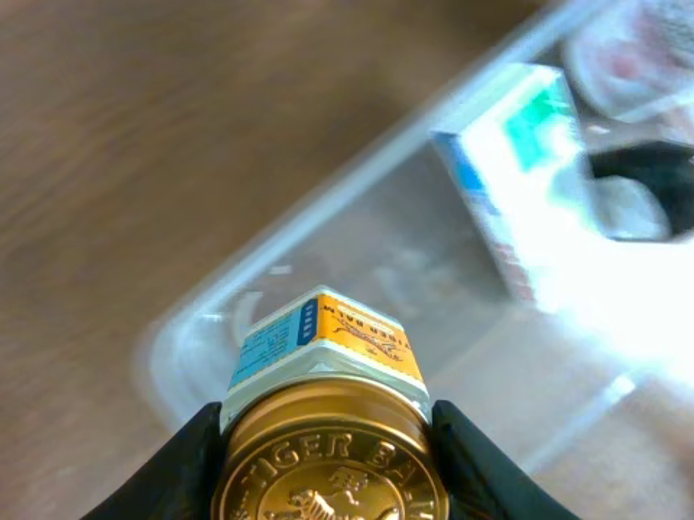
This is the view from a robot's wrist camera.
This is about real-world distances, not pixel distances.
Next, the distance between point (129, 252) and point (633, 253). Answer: It's about 303 mm.
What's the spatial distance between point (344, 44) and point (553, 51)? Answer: About 126 mm.
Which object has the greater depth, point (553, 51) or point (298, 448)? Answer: Looks like point (553, 51).
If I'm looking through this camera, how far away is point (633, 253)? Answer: Maybe 295 mm.
